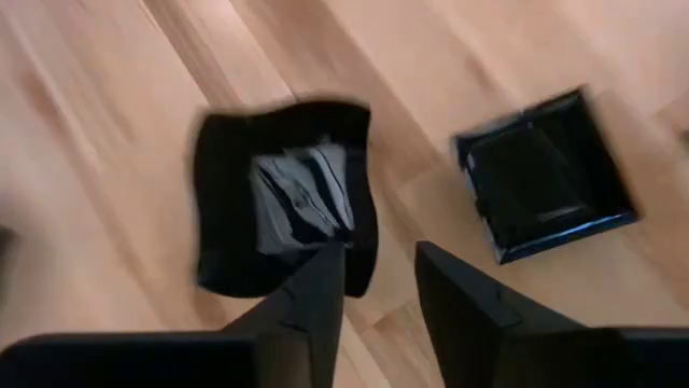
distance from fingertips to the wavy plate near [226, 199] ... 0.092 meters.
